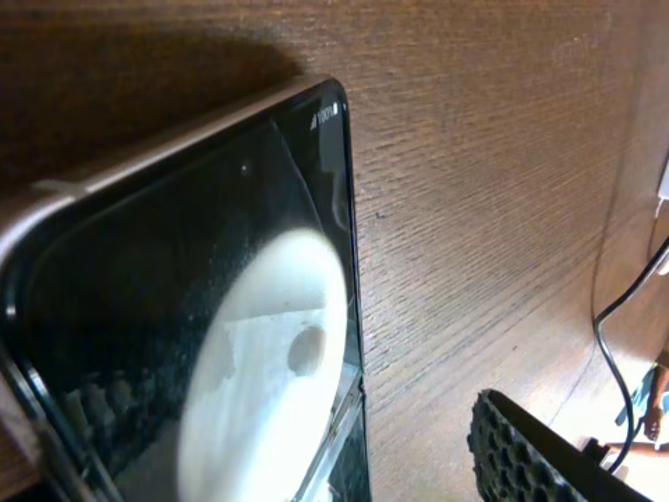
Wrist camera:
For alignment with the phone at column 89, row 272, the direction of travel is left.
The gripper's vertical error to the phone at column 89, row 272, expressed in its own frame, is 4.5 centimeters up.
